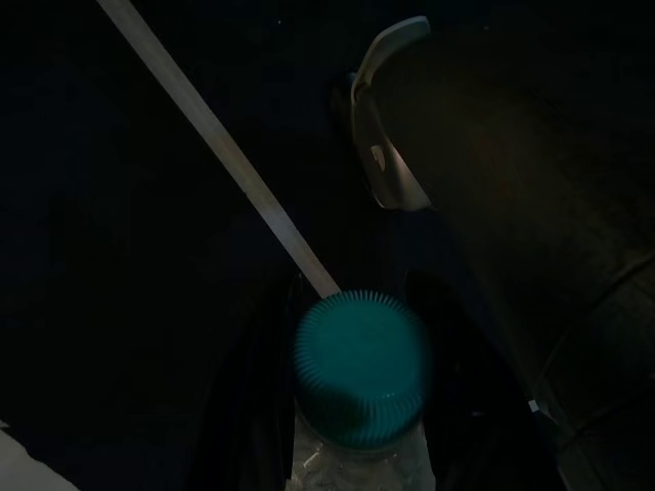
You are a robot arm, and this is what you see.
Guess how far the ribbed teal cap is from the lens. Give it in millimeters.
Around 80 mm

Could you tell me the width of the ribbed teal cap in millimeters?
Around 25 mm

